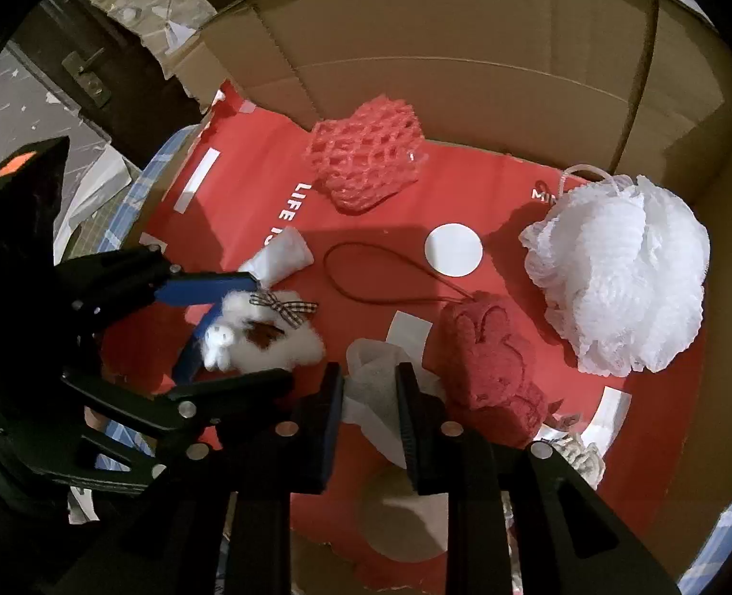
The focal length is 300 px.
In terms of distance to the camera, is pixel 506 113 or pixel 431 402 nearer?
pixel 431 402

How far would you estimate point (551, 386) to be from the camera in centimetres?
11.6

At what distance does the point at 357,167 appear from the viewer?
135 millimetres

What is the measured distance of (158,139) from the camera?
0.71 meters

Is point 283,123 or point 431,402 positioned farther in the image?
point 283,123

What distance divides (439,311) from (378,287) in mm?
35

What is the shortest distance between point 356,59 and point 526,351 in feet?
0.58

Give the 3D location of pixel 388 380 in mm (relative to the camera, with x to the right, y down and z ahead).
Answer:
(9, 34, 118)

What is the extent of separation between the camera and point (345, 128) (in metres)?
0.13

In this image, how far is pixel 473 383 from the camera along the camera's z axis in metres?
0.10

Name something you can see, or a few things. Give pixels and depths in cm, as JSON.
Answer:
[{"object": "white foam wrap", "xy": [374, 384], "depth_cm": 11.8}, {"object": "dark red knitted bunny", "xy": [488, 365], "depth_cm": 10.2}]

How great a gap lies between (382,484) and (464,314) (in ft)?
0.29

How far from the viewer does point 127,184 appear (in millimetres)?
645

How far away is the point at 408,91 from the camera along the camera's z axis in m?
0.15

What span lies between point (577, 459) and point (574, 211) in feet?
0.32

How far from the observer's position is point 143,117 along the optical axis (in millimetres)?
622

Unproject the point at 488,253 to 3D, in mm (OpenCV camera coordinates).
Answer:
(65, -23, 146)

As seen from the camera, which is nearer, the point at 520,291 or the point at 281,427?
the point at 281,427
